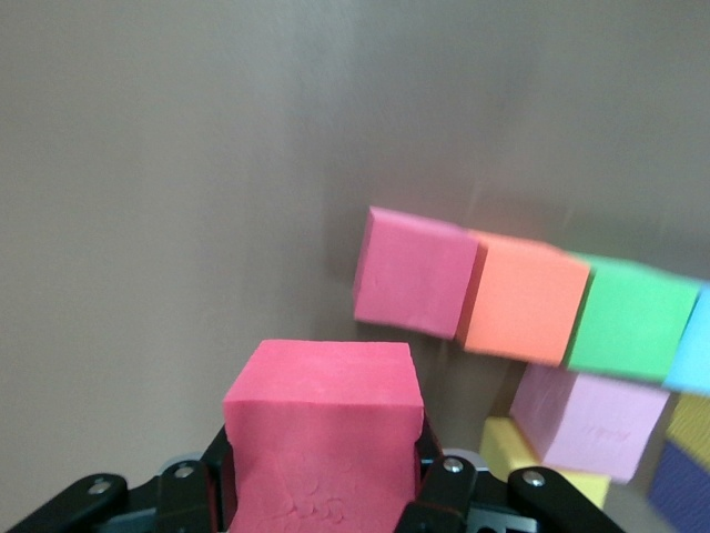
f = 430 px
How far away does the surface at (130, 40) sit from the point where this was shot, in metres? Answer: Around 0.262 m.
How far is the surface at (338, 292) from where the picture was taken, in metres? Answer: Around 0.300 m.
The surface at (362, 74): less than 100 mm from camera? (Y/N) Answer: N.
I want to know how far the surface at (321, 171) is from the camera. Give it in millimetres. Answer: Around 282 mm.
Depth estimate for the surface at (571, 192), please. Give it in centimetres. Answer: Around 28.7 cm.
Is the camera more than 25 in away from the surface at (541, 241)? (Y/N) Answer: N.
